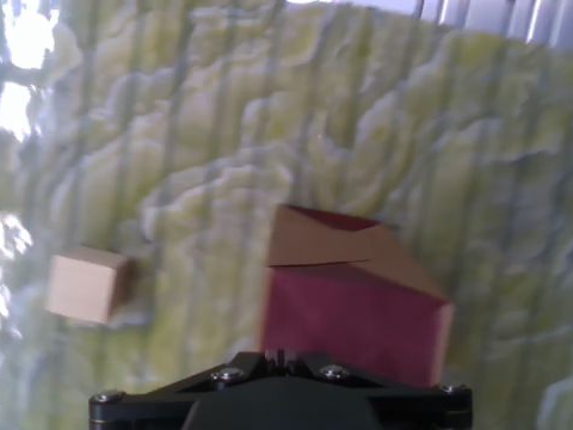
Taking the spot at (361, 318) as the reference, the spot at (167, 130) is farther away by 20.6 centimetres.
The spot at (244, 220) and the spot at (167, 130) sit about 10.7 centimetres from each other.
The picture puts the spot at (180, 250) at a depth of 50.7 centimetres.
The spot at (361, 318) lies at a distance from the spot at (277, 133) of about 24.7 centimetres.
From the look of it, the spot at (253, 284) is 51.0 centimetres from the camera.
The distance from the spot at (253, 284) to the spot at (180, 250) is 7.6 centimetres.
